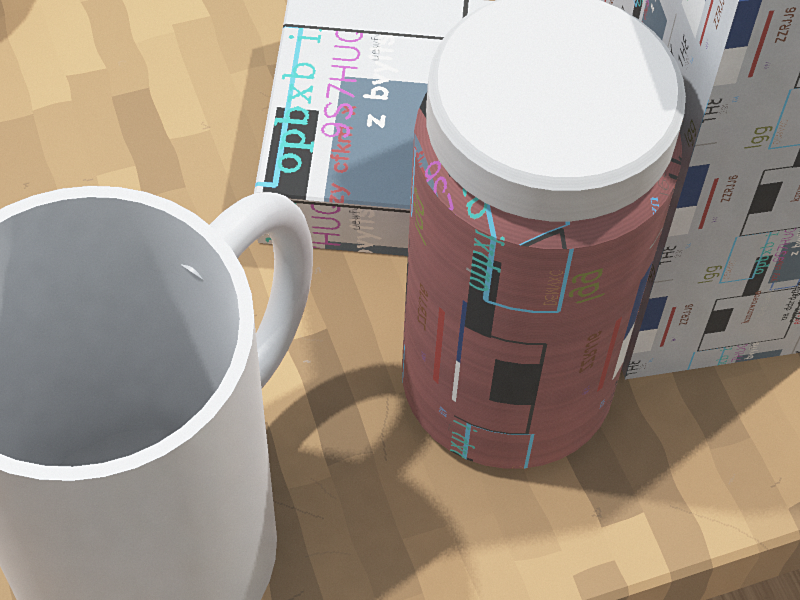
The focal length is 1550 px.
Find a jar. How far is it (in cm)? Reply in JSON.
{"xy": [534, 223], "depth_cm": 33.5}
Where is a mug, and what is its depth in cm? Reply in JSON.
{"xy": [129, 375], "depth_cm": 40.6}
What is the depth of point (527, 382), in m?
0.385
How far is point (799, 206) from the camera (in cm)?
38.6
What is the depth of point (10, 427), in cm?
38.9
